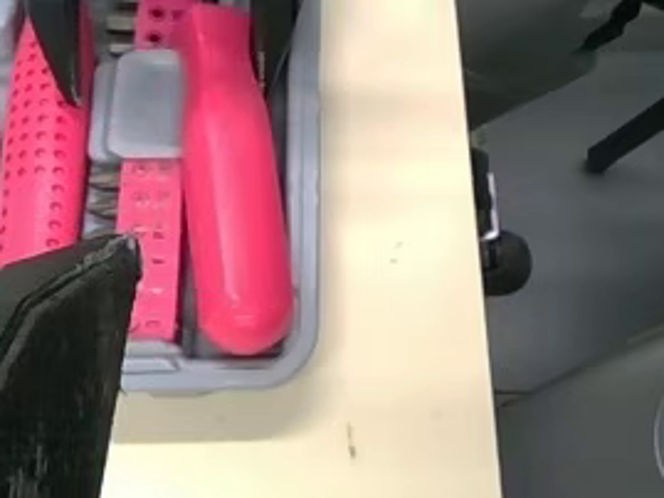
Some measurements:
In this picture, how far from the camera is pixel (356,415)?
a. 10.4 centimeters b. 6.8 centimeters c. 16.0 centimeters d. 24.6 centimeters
d.
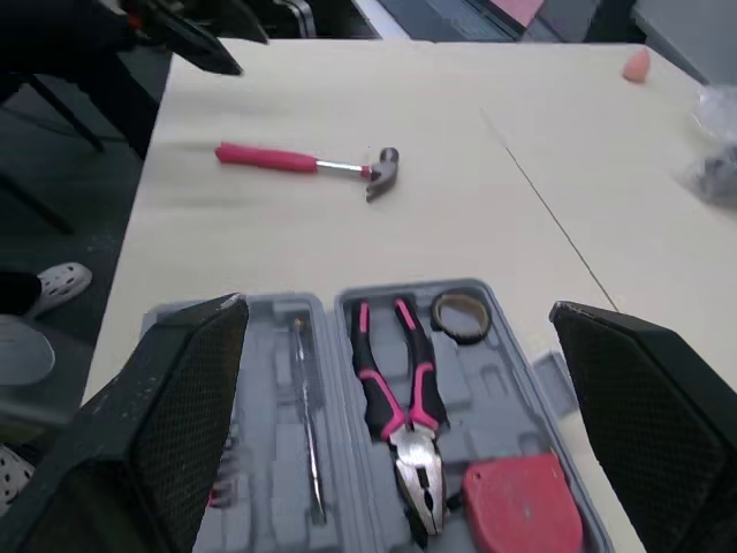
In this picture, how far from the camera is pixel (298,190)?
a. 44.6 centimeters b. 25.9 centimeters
a.
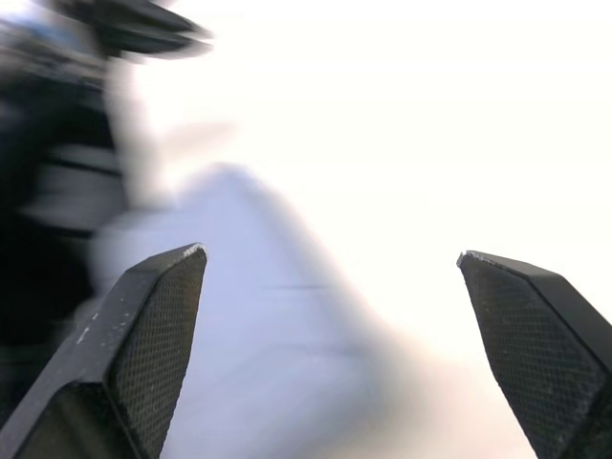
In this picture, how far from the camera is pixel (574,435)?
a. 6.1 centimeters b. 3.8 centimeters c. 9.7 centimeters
a.
